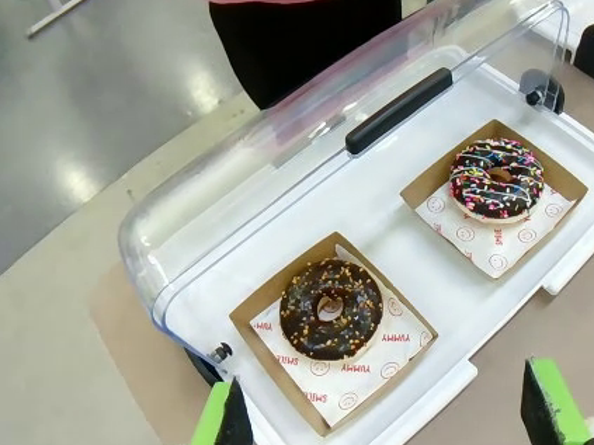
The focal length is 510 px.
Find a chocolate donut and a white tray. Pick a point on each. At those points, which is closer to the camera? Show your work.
Chocolate donut: at (337, 339), depth ~ 42.5 cm
White tray: at (350, 197), depth ~ 52.8 cm
Compare the depths: 42.5 < 52.8
Answer: chocolate donut
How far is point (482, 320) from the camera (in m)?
0.443
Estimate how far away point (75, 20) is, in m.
2.419
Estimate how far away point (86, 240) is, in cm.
162.0
